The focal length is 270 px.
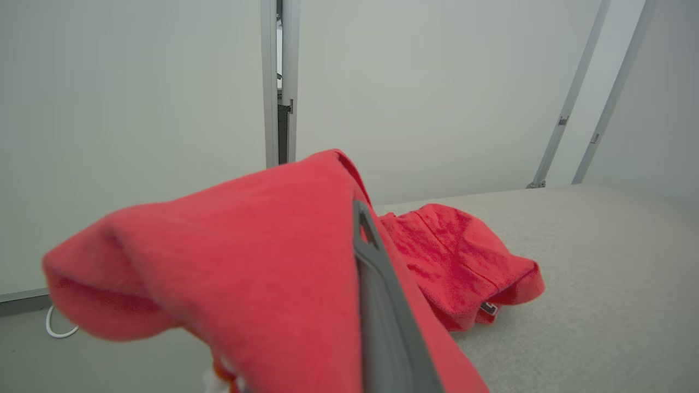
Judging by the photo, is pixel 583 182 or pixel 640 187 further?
pixel 583 182

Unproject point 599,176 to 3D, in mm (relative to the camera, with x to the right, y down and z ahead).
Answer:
(998, -75, 1009)

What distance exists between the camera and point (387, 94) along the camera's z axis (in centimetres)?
71.8

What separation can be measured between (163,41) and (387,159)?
599 mm

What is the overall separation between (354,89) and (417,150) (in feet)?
0.956

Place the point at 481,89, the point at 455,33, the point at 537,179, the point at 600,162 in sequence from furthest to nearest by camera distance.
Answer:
the point at 537,179, the point at 600,162, the point at 481,89, the point at 455,33

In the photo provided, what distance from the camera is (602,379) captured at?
212 millimetres

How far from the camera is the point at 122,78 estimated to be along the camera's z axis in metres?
0.491

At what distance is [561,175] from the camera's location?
114.6cm

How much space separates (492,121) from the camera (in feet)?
2.991

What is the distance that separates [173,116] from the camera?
1.810ft

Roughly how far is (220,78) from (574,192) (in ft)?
2.893

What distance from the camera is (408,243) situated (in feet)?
0.884

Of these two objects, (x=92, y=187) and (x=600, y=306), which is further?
(x=92, y=187)

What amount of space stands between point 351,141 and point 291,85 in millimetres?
214

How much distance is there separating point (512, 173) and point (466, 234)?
1021 mm

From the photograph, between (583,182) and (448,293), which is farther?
(583,182)

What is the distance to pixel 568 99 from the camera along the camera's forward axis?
1.013 meters

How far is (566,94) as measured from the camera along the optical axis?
99.7 cm

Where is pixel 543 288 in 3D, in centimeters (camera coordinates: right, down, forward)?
(17.5, 8.3, 23.2)

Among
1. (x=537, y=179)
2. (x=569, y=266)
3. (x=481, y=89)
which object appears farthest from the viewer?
(x=537, y=179)

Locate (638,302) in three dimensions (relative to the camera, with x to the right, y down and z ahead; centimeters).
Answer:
(35.7, 13.1, 30.3)

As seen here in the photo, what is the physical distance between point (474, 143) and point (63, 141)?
1.088m
